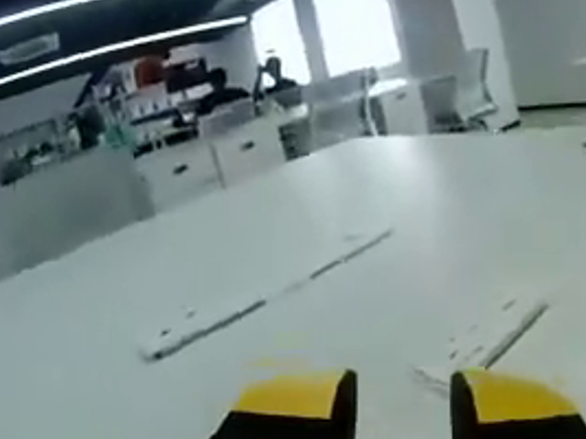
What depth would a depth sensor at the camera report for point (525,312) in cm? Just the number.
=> 29.2
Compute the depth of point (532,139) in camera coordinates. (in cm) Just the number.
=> 70.8
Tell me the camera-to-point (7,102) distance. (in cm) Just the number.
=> 451.2
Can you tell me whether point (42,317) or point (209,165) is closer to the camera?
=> point (42,317)
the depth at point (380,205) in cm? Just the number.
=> 62.9
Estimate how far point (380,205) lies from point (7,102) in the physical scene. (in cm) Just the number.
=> 539.0
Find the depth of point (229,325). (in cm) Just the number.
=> 43.1
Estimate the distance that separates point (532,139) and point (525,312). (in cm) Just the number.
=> 52.6
